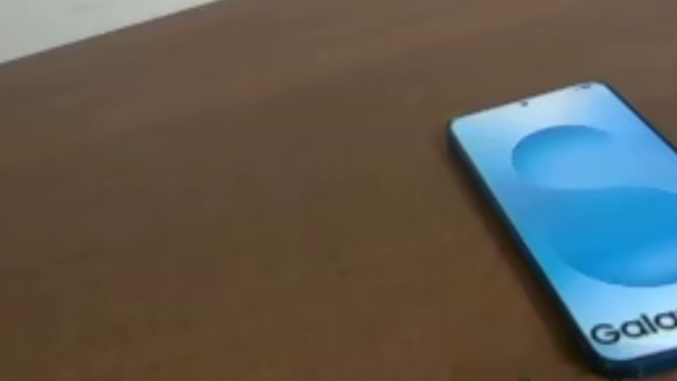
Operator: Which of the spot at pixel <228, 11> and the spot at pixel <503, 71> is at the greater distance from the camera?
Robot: spot at pixel <228, 11>
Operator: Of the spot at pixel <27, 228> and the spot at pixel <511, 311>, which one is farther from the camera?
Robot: spot at pixel <27, 228>
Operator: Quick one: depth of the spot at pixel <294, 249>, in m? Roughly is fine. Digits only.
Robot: 0.38
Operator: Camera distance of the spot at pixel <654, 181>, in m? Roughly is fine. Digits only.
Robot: 0.36
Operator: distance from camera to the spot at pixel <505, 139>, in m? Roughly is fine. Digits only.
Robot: 0.40
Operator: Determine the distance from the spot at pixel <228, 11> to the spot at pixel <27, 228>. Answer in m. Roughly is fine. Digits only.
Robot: 0.24
